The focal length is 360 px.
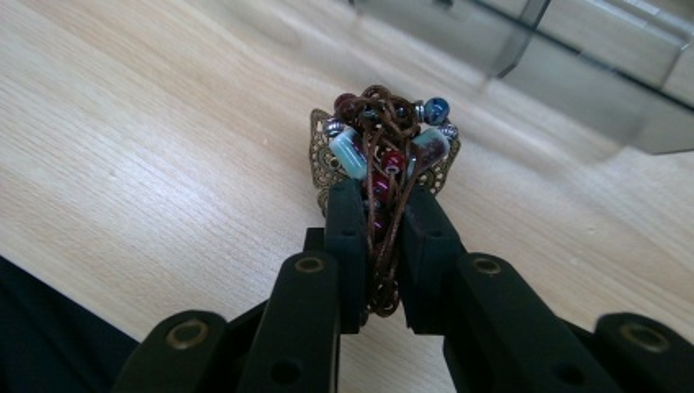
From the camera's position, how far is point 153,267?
0.463 ft

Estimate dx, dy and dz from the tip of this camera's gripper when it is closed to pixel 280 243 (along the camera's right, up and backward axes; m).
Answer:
(-0.035, -0.012, -0.028)

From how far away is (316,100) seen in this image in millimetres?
140

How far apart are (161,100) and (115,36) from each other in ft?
0.107

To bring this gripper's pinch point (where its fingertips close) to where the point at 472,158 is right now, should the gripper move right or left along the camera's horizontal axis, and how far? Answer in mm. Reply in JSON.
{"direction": "right", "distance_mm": 40}

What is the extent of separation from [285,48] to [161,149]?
64 millimetres

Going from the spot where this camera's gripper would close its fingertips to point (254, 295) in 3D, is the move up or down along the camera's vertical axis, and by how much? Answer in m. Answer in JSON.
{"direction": "down", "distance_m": 0.033}

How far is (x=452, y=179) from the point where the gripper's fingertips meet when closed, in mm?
44

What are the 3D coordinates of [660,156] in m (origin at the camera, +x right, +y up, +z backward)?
(0.122, 0.015, -0.137)

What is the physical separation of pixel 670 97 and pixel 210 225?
0.186 m

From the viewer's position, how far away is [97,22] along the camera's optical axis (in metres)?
0.143

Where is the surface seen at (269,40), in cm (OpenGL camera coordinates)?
(-3.1, 6.2, -14.1)

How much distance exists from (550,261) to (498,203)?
0.099ft

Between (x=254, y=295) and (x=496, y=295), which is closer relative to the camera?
(x=496, y=295)

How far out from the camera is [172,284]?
5.54 inches

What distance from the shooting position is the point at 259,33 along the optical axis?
0.462 ft

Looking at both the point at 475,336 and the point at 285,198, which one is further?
the point at 285,198

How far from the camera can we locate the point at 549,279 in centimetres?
13.8

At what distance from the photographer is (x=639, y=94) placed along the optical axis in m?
0.137

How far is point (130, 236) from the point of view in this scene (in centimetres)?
14.1

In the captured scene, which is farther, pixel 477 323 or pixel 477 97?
pixel 477 97

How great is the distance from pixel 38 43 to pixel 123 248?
0.090 metres

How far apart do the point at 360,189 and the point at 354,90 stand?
0.184ft

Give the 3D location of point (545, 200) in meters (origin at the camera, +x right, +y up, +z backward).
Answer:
(0.078, -0.002, -0.138)

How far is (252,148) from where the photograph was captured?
0.461ft
